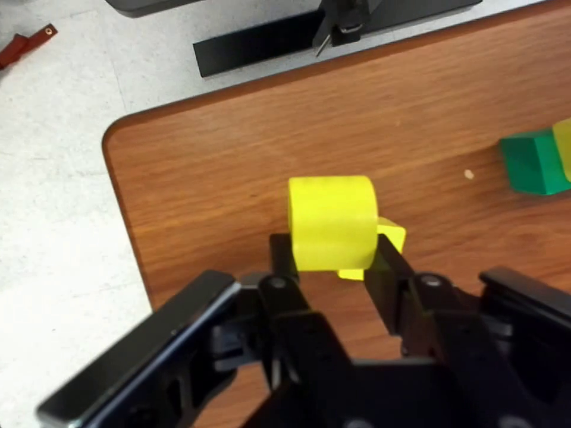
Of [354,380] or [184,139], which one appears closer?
[354,380]

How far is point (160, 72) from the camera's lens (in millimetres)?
915

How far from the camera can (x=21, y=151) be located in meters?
0.927

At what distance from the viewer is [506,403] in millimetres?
76

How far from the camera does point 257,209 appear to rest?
0.248 metres

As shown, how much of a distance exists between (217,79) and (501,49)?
75.3 centimetres

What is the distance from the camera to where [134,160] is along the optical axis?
240 mm

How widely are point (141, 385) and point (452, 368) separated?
0.202ft

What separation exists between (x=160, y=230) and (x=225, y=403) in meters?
0.117

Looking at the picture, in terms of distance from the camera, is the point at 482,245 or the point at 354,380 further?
the point at 482,245

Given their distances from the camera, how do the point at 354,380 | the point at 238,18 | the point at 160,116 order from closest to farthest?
the point at 354,380
the point at 160,116
the point at 238,18

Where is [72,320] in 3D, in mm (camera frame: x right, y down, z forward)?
(-496, 249, 991)

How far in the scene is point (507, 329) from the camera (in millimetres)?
119

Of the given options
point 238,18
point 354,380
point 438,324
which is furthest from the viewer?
point 238,18

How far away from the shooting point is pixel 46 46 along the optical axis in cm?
89.6

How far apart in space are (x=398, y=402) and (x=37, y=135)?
3.382ft

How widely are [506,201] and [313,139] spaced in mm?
115

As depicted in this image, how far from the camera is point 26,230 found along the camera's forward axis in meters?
0.953

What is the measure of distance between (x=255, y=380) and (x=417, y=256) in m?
0.124

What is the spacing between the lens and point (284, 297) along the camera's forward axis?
11.9cm

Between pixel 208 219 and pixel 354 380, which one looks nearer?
pixel 354 380

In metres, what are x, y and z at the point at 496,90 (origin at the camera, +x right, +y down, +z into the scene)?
(0.114, -0.067, 0.243)

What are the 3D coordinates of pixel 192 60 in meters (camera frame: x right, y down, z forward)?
(-0.197, -0.324, 0.911)
